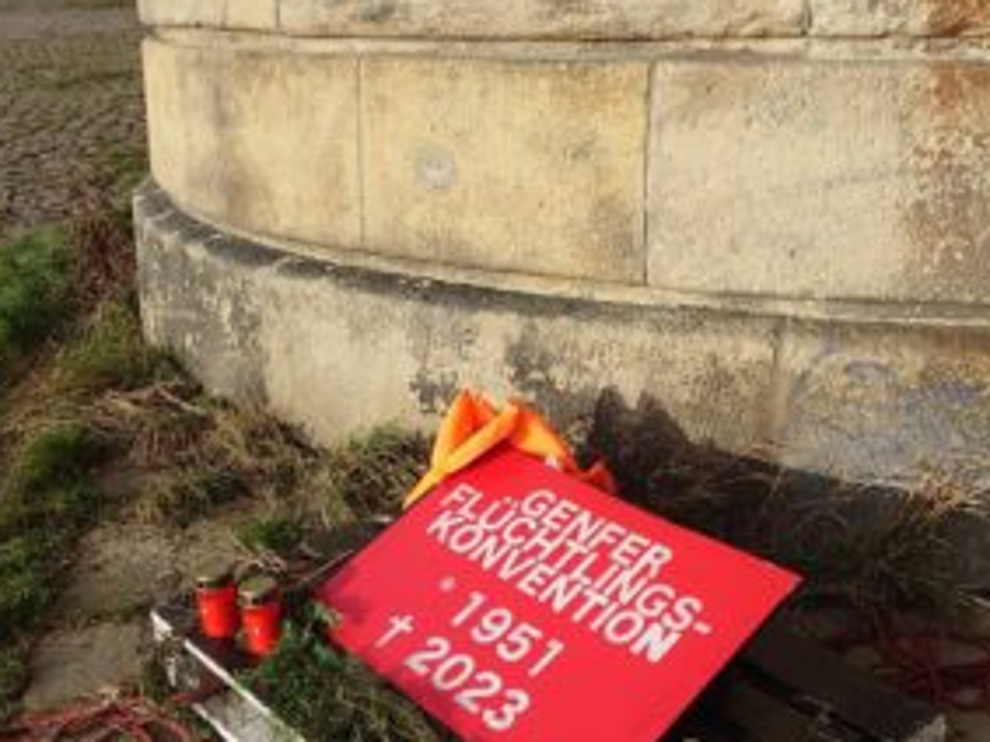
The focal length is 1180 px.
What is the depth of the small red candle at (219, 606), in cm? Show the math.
Endpoints: (219, 572), (229, 642)
Real size ≈ 14.9 cm
Apparent size = √((229 - 219)² + (642 - 572)²) = 71 px
Depth = focal length · real size / apparent size = 1180 · 14.9 / 71 = 247.6 cm
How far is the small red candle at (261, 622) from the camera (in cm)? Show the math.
Endpoints: (261, 576), (262, 658)
Real size ≈ 16.6 cm
Apparent size = √((262 - 261)² + (658 - 576)²) = 82 px
Depth = focal length · real size / apparent size = 1180 · 16.6 / 82 = 238.9 cm
